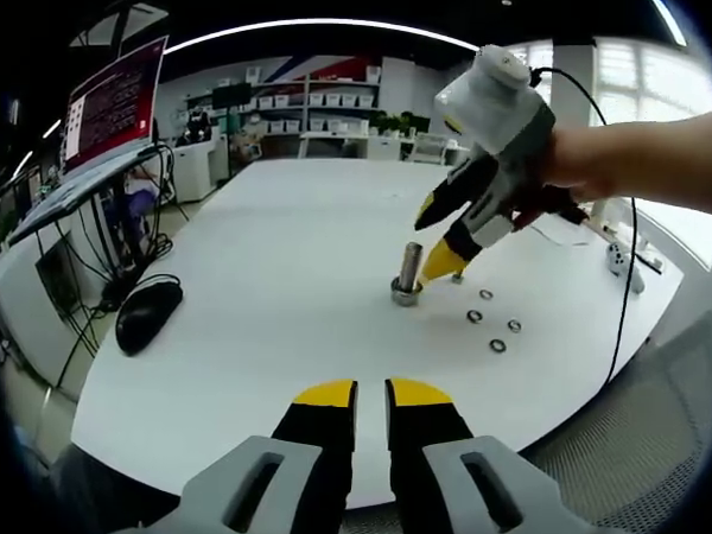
* **the spot at <272, 173> distance from lens:** 80 centimeters
* **camera range to the spot at <215, 179>:** 332 centimeters
* **the spot at <504, 129> camera depth:** 13 centimeters
